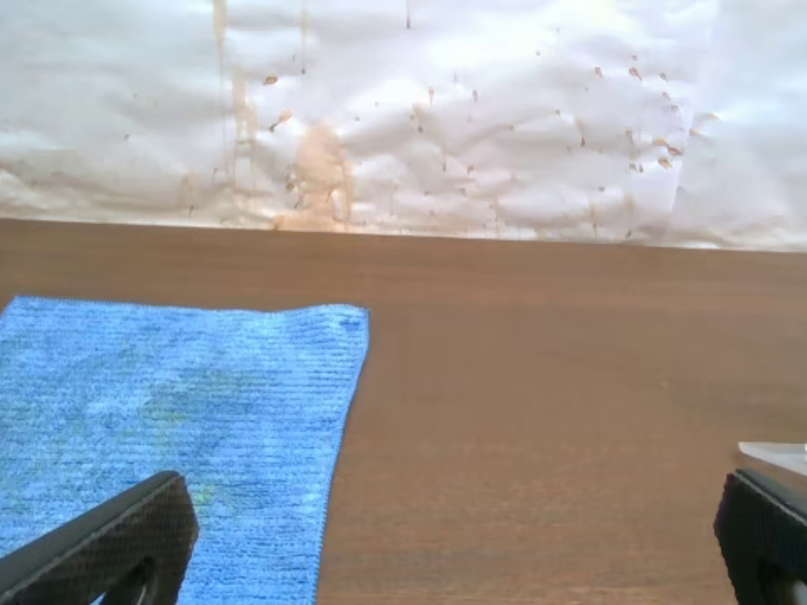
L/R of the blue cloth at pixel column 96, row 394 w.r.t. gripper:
Left
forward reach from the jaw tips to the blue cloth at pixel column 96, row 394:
8.2 inches
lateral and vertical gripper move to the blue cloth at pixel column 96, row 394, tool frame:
9.6 inches left, then 5.5 inches down
